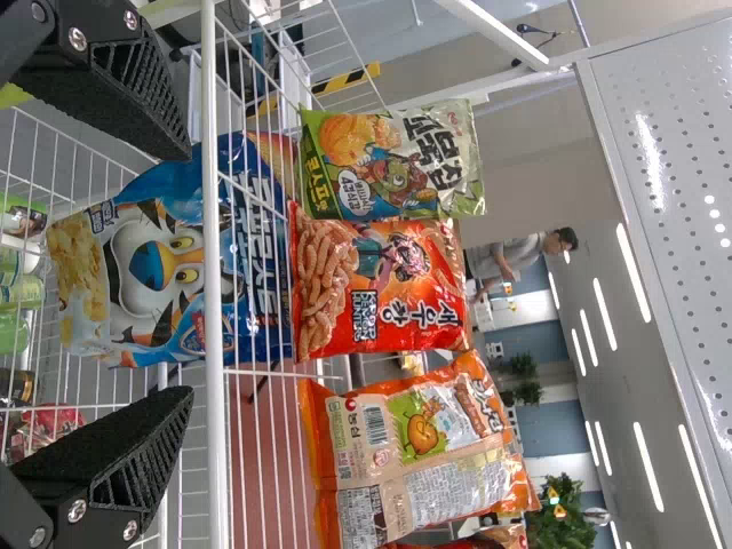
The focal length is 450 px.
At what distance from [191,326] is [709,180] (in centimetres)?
56.9

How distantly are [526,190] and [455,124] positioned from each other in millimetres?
1456

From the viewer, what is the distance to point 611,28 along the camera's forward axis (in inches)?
66.60

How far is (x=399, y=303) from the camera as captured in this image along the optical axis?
18.62 inches

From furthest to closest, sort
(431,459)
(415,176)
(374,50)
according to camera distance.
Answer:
(374,50)
(415,176)
(431,459)

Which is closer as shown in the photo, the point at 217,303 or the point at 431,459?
the point at 217,303

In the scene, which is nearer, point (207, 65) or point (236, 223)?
point (207, 65)

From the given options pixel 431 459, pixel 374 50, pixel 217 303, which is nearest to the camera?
pixel 217 303

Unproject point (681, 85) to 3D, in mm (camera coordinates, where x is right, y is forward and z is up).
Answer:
(348, 501, 210)

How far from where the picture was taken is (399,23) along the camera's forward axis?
195.0 centimetres

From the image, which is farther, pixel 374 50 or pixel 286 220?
pixel 374 50

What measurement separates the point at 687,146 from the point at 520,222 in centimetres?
170.5

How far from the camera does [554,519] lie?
7.108 meters

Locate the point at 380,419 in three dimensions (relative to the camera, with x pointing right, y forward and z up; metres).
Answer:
(0.009, 0.418, -0.137)

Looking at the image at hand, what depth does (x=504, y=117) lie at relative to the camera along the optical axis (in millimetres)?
1752

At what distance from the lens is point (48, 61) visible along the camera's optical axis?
10.2cm

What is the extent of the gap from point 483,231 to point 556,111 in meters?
0.672

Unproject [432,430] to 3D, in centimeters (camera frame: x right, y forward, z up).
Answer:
(5.9, 43.0, -15.2)

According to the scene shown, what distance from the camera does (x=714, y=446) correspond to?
415 millimetres

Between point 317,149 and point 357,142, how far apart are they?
0.156 ft

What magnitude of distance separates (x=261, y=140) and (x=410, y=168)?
0.179 m

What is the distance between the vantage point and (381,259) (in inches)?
18.65

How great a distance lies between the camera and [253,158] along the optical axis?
1.705 feet
